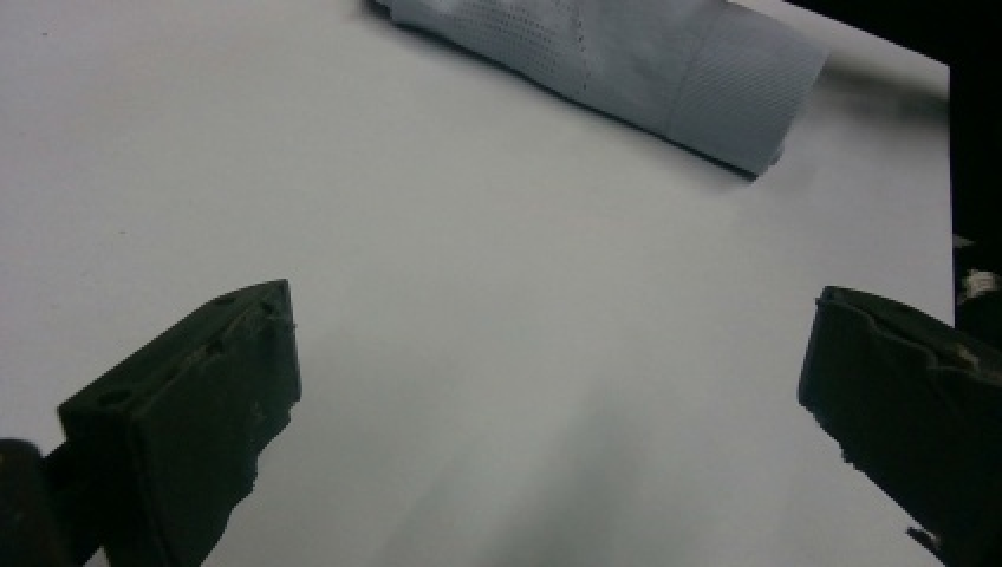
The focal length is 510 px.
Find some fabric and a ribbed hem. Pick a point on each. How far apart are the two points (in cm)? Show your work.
Fabric: at (698, 69), depth ~ 26.1 cm
Ribbed hem: at (757, 64), depth ~ 25.3 cm
Difference across the image ~ 2.7 cm
Depth difference = 26.1 - 25.3 = 0.8 cm
Straight-line distance = sqrt(difference across the image**2 + depth difference**2) = sqrt(2.7**2 + 0.8**2) = 2.8 cm
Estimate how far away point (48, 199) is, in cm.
18.4
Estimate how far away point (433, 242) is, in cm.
20.3
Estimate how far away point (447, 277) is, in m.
0.19
